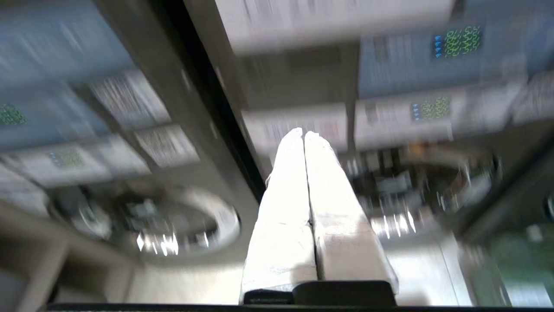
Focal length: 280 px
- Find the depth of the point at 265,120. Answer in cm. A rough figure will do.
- 54 centimetres
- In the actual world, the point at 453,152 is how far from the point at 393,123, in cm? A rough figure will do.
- 23 centimetres
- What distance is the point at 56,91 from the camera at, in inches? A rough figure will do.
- 18 inches
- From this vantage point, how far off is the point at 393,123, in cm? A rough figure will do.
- 55 centimetres
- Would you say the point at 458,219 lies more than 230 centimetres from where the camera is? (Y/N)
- N
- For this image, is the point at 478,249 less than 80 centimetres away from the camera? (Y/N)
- N
